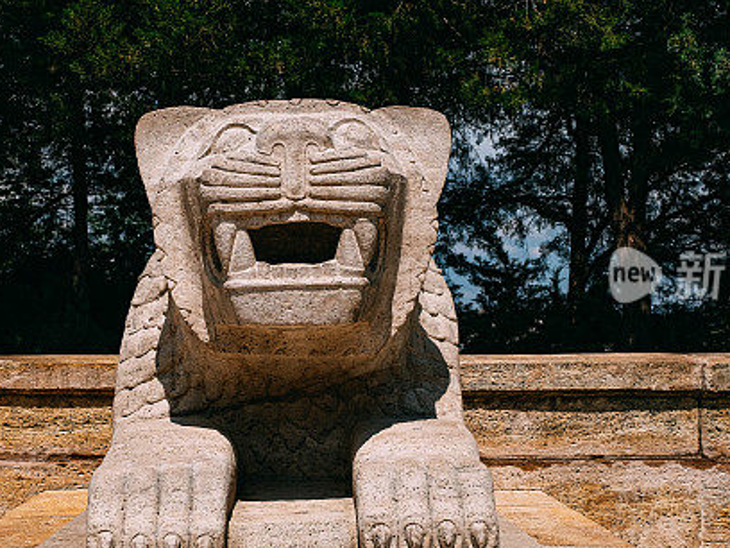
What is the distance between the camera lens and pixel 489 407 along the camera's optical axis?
4880mm

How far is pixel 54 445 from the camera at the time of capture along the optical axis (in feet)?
15.8

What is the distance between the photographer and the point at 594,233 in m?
15.2

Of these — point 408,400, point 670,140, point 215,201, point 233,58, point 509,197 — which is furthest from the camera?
point 509,197

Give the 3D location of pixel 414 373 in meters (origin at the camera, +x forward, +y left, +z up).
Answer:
(2.92, -0.13, -0.27)

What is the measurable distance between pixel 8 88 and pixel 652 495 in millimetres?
9177

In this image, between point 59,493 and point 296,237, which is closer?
point 296,237

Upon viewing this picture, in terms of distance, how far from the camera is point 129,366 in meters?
2.89

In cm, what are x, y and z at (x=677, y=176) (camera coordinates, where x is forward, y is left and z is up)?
(1536, -437, 137)

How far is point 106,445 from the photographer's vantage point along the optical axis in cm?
481

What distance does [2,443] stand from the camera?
15.7 ft

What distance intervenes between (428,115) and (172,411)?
1031 mm

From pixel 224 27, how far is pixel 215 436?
23.7ft

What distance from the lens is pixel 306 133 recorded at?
2354 mm

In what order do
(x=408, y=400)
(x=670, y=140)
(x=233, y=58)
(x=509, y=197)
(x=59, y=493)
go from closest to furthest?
(x=408, y=400)
(x=59, y=493)
(x=233, y=58)
(x=670, y=140)
(x=509, y=197)

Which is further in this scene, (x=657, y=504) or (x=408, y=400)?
(x=657, y=504)

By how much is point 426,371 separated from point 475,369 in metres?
1.96

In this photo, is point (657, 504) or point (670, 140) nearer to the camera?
point (657, 504)

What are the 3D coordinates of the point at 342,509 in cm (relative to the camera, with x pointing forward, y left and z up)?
(261, 6, -58)

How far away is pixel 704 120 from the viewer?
11.6m

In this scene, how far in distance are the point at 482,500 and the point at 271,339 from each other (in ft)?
1.99

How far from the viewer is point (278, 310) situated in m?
2.34

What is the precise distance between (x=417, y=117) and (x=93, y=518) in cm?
126
